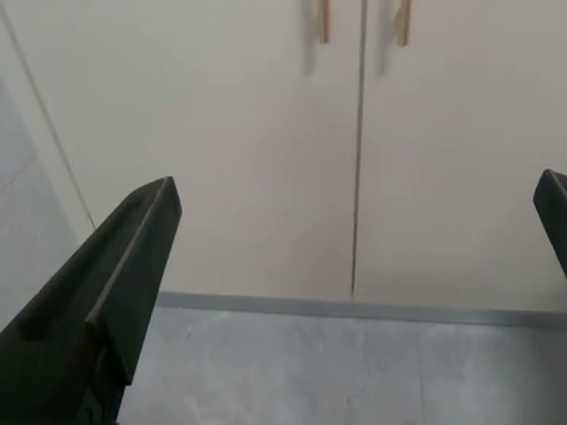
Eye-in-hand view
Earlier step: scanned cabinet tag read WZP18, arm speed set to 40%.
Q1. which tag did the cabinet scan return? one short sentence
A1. The cabinet tag read WZP18.

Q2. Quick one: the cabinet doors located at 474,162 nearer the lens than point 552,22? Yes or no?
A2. no

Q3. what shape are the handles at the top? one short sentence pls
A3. They are straight, thin vertical bars.

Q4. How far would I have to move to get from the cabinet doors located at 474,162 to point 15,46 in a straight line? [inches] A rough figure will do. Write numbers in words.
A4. twenty-two inches

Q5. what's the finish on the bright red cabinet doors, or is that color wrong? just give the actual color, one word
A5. White

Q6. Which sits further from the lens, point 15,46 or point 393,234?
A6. point 393,234

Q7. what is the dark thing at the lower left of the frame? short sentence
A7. It's a dark gripper finger.

